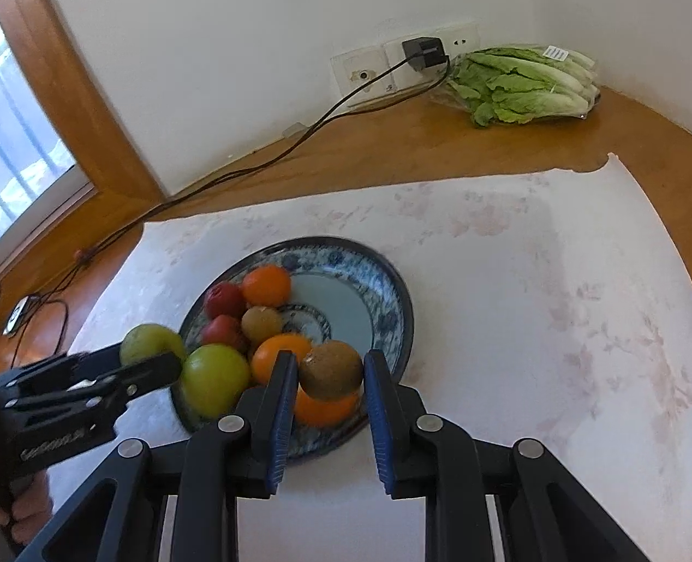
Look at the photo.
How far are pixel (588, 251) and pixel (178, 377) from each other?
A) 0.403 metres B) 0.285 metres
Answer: B
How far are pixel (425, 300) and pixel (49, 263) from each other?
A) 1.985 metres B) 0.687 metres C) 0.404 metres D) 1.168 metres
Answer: B
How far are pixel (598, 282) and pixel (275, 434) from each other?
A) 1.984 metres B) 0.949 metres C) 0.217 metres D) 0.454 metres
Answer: C
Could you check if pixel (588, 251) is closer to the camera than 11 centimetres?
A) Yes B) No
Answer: B
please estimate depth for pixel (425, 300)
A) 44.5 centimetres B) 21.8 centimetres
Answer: B
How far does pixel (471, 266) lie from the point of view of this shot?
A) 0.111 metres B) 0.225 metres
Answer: B
